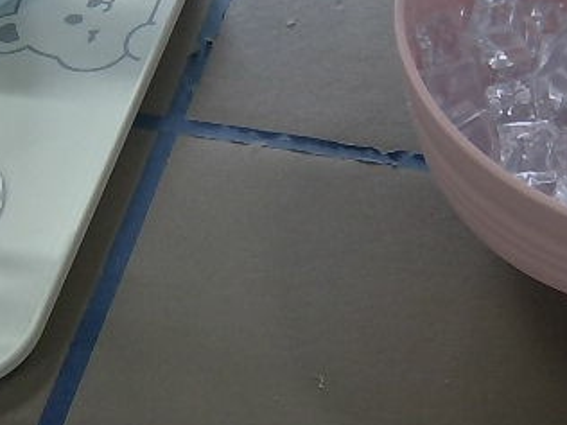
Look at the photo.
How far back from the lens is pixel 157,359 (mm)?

331 millimeters.

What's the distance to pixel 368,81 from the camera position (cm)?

41.9 centimeters.

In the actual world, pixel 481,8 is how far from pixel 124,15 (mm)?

200 millimeters.

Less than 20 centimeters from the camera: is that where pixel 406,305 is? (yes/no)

No.

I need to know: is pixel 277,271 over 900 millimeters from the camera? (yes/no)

No.

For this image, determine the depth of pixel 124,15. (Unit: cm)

45.5 centimeters.

